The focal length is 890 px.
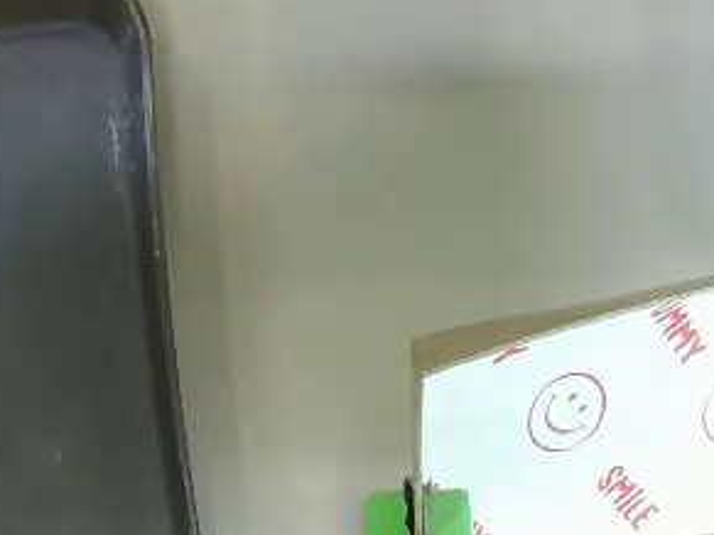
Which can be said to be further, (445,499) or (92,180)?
(92,180)

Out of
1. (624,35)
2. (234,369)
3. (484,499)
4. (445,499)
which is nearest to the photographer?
(445,499)

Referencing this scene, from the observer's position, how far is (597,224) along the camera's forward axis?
35.9cm

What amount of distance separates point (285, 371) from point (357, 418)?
0.037 meters

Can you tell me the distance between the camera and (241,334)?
0.372 metres

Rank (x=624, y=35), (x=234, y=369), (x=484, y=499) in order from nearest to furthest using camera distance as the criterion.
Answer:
(x=484, y=499), (x=624, y=35), (x=234, y=369)

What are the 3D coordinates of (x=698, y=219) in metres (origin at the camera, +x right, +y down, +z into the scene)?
(0.145, -0.021, 0.359)

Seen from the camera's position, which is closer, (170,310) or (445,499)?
(445,499)

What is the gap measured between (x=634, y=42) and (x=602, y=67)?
0.056ft

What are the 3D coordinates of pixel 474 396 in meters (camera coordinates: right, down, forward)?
(0.020, 0.022, 0.153)

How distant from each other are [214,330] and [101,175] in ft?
0.261

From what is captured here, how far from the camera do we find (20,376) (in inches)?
14.64

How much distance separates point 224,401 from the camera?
380 millimetres

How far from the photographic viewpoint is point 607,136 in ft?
1.147

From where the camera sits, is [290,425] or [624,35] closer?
[624,35]

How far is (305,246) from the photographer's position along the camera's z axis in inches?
14.25

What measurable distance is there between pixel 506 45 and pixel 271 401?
178 millimetres

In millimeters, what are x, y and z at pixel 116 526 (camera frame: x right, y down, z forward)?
(-113, 119, 391)

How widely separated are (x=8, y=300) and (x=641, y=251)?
27.1cm

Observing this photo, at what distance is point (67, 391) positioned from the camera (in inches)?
14.70

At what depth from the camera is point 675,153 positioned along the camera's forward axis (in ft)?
1.152

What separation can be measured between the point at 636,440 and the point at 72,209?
10.33 inches

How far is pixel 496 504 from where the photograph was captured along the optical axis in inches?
6.46
